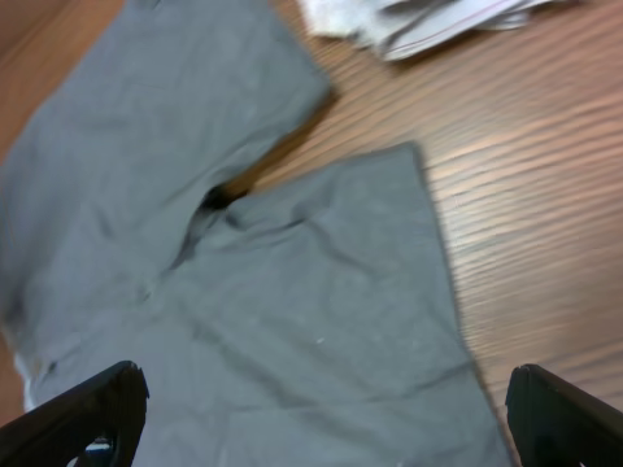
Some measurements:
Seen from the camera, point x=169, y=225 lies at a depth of 44 cm.
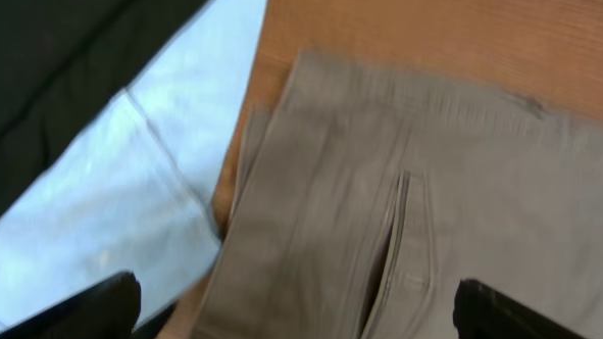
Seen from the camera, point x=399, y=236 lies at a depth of 24 cm.
